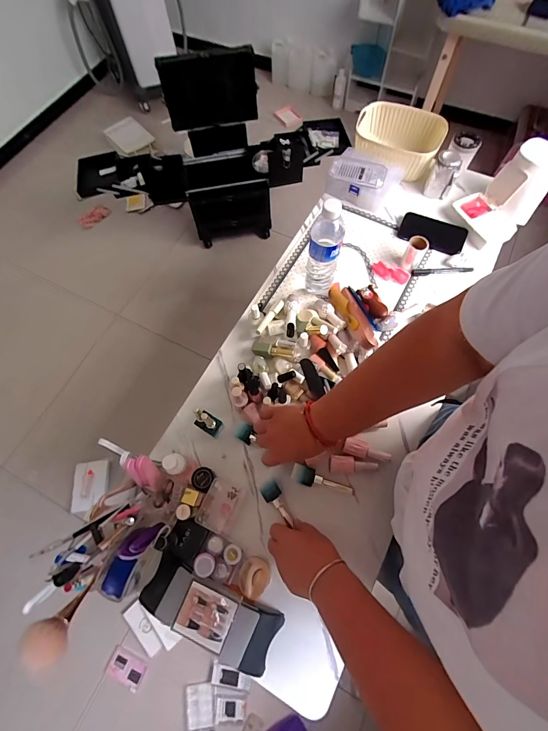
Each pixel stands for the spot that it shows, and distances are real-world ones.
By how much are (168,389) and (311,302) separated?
88.6 centimetres

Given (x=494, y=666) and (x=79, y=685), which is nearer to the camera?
(x=494, y=666)

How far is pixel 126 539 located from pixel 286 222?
158.1 cm

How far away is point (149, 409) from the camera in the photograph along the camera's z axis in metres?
1.40

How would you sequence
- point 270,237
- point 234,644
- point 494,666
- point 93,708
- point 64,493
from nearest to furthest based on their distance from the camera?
1. point 494,666
2. point 234,644
3. point 93,708
4. point 64,493
5. point 270,237

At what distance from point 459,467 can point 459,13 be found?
163.1 centimetres

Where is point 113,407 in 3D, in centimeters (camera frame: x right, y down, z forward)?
(-65.0, 17.0, 137.2)

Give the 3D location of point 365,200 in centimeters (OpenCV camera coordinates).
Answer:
(22.3, -40.4, 83.0)

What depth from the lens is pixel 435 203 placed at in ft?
2.82

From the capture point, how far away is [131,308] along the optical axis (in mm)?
1874

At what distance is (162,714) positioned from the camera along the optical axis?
3.384 ft

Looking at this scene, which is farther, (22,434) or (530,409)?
(22,434)

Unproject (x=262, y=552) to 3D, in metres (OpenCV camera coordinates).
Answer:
(-0.019, 0.315, 0.570)

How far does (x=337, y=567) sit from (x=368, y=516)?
13.5 cm

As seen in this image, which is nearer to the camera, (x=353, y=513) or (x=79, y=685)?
(x=353, y=513)

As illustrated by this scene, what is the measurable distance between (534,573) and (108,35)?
2842mm

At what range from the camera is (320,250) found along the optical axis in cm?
63.0

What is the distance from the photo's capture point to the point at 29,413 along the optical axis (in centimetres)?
150.1

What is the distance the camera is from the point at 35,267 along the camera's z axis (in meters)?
1.63

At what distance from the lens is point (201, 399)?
660 mm

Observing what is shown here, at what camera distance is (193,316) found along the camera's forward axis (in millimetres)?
2037

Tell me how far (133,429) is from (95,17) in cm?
222.3

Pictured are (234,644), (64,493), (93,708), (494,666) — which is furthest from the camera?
(64,493)
